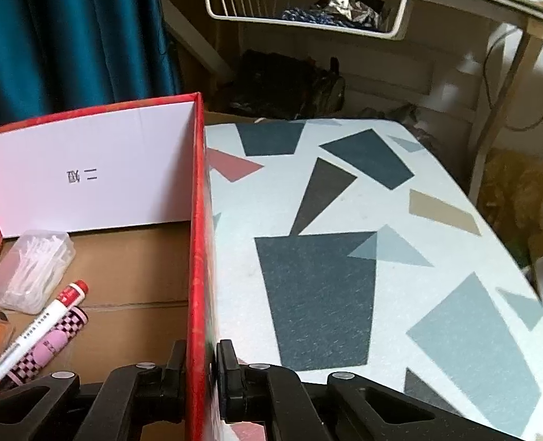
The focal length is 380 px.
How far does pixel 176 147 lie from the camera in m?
0.30

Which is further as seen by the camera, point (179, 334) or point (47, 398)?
point (179, 334)

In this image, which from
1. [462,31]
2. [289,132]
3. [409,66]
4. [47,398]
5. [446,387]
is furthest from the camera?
[409,66]

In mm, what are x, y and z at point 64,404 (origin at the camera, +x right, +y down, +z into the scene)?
(-43, 39, 67)

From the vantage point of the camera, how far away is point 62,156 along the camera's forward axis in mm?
289

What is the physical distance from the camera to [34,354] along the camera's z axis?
21.3 centimetres

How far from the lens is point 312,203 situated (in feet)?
1.29

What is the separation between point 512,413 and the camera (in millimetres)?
213

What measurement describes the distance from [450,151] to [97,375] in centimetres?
110.6

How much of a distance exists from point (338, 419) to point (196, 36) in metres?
0.92

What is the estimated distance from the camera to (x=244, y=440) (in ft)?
0.63

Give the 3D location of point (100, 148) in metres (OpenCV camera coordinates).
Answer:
(-0.139, -0.062, 0.293)

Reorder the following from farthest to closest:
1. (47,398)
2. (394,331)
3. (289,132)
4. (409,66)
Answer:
1. (409,66)
2. (289,132)
3. (394,331)
4. (47,398)

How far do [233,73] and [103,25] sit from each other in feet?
1.61

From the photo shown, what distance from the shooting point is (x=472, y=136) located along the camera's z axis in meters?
0.97

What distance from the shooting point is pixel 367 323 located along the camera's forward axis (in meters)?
0.28

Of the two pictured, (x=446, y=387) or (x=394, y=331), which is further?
(x=394, y=331)

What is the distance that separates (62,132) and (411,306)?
1.039ft

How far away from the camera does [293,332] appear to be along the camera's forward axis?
26.8 cm

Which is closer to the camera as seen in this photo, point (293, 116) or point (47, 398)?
point (47, 398)

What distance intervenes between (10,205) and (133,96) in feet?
1.31

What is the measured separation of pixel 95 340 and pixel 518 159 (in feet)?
3.45

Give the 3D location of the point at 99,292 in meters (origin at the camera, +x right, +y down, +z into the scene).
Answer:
(-0.134, 0.056, 0.278)
